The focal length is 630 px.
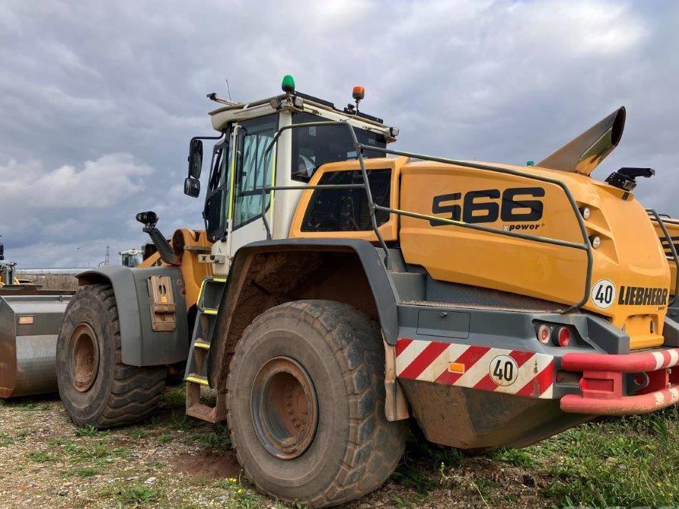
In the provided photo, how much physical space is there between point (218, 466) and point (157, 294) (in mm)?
1590

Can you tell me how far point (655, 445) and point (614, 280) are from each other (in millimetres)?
2079

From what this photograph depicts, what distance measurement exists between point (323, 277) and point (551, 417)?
186 centimetres

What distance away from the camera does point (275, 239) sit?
4262 millimetres

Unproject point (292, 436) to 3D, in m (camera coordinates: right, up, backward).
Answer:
(-0.28, -1.09, -3.75)

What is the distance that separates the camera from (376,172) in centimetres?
404

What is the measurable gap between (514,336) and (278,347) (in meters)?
1.43

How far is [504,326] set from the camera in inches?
115

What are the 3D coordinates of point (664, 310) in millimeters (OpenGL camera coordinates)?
(1937, -335, -3662)

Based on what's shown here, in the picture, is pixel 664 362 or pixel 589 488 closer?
pixel 664 362

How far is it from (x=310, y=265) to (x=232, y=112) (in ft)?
5.45

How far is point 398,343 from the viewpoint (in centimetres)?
322

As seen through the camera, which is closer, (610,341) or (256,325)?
(610,341)

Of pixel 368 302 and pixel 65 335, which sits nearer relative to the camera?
pixel 368 302

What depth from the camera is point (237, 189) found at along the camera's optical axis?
16.5 ft

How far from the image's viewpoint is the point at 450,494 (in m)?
3.82

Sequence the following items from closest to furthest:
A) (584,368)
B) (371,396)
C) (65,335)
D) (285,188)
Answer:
(584,368)
(371,396)
(285,188)
(65,335)

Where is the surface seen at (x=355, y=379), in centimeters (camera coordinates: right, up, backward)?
(9, -66, -330)

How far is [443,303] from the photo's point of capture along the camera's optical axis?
3.49 m

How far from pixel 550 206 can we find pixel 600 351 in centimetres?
77

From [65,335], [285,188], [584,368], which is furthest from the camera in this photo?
[65,335]

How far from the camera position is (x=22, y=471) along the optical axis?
433cm

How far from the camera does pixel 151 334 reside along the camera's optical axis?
16.7ft
